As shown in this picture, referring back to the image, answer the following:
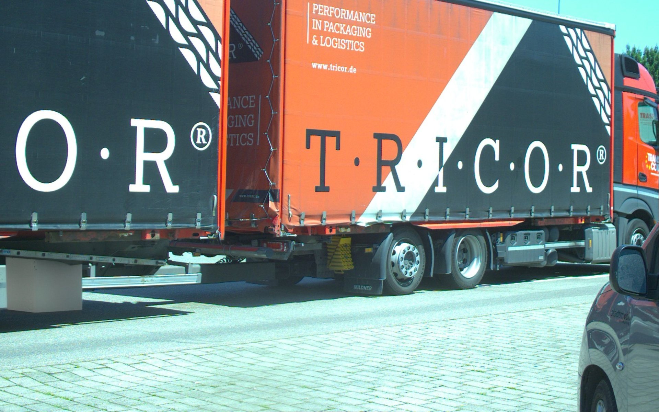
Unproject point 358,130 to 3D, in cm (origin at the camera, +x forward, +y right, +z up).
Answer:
(1411, 38, 85)

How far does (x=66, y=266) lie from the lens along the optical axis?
40.5 ft

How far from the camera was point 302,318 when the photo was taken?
494 inches

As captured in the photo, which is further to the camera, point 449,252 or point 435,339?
point 449,252

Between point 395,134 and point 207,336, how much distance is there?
15.7 ft

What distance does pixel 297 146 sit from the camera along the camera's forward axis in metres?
13.4

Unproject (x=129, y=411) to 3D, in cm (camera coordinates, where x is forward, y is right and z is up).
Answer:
(697, -117, -123)

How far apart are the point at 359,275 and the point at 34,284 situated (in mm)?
4828

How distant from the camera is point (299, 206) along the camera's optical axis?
528 inches

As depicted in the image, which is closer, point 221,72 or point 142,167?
point 142,167

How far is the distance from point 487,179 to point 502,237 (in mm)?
918

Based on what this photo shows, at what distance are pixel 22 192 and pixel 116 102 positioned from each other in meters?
1.36

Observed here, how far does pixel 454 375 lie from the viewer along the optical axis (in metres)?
8.46

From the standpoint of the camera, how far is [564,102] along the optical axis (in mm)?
17467

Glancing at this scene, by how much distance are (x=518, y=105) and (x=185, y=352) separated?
29.0ft

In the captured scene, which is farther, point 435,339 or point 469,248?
point 469,248

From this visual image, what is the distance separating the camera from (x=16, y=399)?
23.8ft

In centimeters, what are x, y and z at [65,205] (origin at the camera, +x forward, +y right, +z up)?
(1120, -249, -4)

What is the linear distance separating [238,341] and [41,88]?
2967mm

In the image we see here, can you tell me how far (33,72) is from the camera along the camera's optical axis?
10.8m

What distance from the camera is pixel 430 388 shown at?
26.0 feet

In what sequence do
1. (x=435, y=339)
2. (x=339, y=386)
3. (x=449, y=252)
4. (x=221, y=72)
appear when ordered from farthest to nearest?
(x=449, y=252) → (x=221, y=72) → (x=435, y=339) → (x=339, y=386)

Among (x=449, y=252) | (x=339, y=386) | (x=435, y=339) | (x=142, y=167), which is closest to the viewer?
(x=339, y=386)
